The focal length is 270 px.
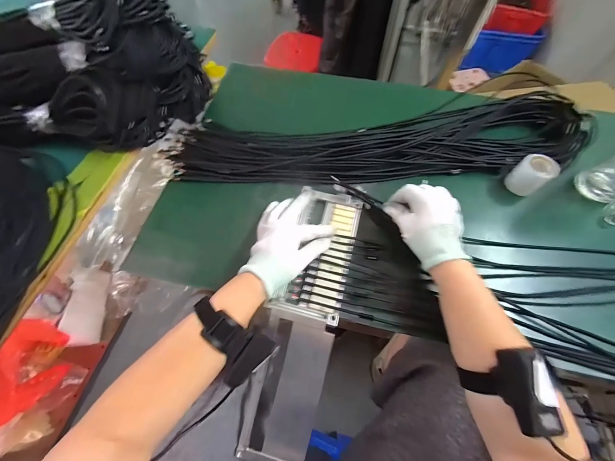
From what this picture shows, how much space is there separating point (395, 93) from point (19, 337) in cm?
96.8

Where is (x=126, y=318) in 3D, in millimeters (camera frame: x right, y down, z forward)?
(-477, 233, 698)

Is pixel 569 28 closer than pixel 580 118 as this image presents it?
No

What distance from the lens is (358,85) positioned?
67.2 centimetres

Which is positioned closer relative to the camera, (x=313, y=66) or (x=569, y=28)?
(x=313, y=66)

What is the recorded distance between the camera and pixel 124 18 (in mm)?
348

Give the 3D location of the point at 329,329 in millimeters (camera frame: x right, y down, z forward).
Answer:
(65, 299, 804)

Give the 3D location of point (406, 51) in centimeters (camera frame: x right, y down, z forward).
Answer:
(73.1, -131.4, 194.9)

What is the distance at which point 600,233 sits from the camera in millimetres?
430

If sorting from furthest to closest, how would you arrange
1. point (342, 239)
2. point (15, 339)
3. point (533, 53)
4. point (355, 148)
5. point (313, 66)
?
point (533, 53) > point (313, 66) > point (15, 339) > point (355, 148) > point (342, 239)

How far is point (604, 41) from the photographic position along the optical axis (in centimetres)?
113.7

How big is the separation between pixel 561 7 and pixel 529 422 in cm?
203.2

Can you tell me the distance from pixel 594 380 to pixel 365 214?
0.879m

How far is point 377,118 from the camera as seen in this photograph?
70.1 centimetres

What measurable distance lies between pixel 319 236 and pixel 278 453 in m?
0.287

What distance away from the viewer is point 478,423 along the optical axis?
11.49 inches

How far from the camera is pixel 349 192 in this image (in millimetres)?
436

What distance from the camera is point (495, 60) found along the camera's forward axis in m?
1.640

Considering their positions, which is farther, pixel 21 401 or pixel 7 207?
pixel 21 401

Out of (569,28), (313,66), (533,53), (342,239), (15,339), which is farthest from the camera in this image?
(533,53)

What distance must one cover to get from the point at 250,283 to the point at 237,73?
0.510 metres

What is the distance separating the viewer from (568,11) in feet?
4.293

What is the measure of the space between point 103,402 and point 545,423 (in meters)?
0.403
